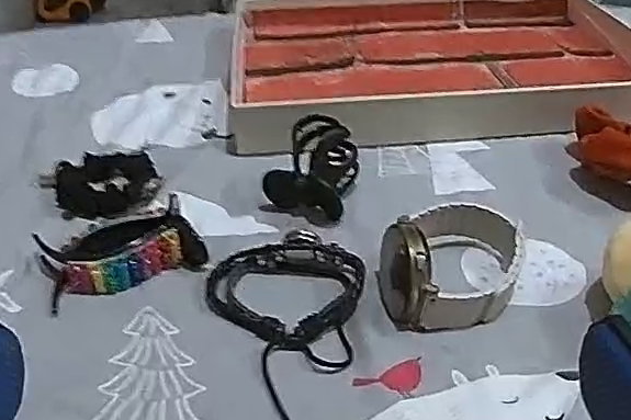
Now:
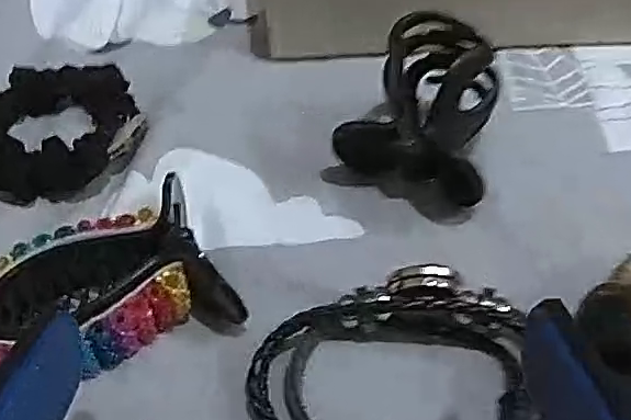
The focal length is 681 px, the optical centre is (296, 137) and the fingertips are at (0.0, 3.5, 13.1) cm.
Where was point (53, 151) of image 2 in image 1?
[111, 191]
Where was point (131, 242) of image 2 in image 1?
[150, 222]
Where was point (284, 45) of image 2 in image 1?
[244, 146]
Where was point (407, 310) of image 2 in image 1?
[290, 253]
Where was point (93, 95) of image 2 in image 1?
[132, 170]
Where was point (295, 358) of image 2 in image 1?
[233, 277]
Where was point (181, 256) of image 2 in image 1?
[177, 225]
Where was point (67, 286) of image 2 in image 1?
[116, 242]
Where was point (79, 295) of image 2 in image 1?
[122, 245]
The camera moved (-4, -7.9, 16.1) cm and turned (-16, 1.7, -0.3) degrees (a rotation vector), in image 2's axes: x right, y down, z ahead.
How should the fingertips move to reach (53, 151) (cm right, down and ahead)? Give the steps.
Match in image 1: (111, 191)
Lens distortion: small
With the camera's turn undone = (111, 191) rotated by (16, -1.7, 0.3) degrees = (86, -3)
Shift in y = -3 - 151 = -154 px
Pixels from centre = -3 - 137 = -140 px
Depth = (focal length * move down - pixels from centre * move ahead) / shift = (681 * (-7.9) - (-140) * 16.1) / (-154) = (-5379.9 - (-2254)) / (-154) = -3125.9 / (-154) = 20.3 cm
Right of the camera ~ -7.6 cm
Down from the camera ~ 0.4 cm
Offset = (right, down, depth) - fingertips = (-7.6, 0.4, 20.3) - (0.0, 3.5, 13.1) = (-7.6, -3.1, 7.2) cm
Between the fingers? no
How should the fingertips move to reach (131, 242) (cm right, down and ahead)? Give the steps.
Match in image 1: (150, 222)
Lens distortion: small
With the camera's turn undone = (150, 222) rotated by (16, -1.7, 0.3) degrees = (128, 30)
Shift in y = 30 - 242 = -212 px
Pixels from centre = 30 - 137 = -107 px
Depth = (focal length * move down - pixels from centre * move ahead) / shift = (681 * (-7.9) - (-107) * 16.1) / (-212) = (-5379.9 - (-1722.7)) / (-212) = -3657.2 / (-212) = 17.3 cm
Right of the camera ~ -4.3 cm
Down from the camera ~ 2.8 cm
Offset = (right, down, depth) - fingertips = (-4.3, 2.8, 17.3) - (0.0, 3.5, 13.1) = (-4.3, -0.7, 4.2) cm
Between the fingers? no
